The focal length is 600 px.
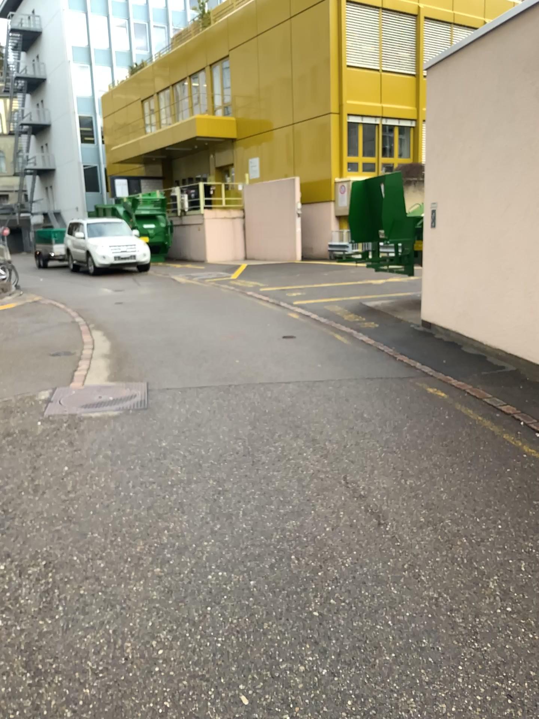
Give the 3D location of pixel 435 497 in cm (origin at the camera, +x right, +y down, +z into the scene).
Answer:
(95, 83, 341)

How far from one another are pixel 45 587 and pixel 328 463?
1880 mm

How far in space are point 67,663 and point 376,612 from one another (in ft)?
3.92

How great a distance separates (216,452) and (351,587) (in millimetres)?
1629

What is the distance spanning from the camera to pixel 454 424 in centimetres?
450

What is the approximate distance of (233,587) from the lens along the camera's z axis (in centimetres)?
260

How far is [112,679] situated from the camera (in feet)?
6.86

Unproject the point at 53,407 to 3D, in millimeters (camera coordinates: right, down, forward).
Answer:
(-1732, 448, 4844)

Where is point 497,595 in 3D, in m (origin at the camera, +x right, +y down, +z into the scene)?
(0.97, 1.03, 2.55)

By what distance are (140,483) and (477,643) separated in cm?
206

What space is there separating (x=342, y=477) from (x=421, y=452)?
0.69 meters

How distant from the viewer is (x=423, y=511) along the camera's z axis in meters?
3.25

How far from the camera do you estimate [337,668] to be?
2141mm

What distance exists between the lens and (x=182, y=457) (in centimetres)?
394

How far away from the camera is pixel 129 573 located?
8.86 feet

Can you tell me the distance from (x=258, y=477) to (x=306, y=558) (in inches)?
35.9

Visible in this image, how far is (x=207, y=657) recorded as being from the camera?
219 centimetres

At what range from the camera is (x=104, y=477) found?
3.66 metres
